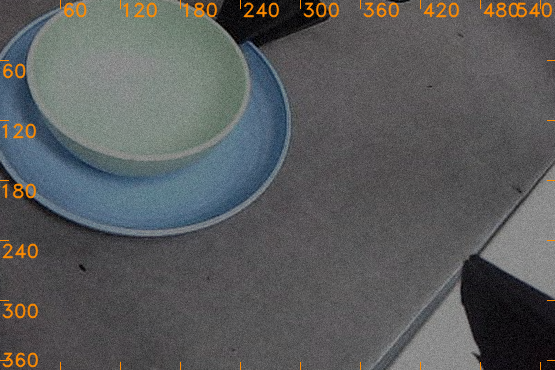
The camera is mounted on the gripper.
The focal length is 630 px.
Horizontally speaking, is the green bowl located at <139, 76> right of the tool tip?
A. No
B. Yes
A

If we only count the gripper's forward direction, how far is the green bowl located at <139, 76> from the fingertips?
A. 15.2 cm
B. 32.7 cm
B

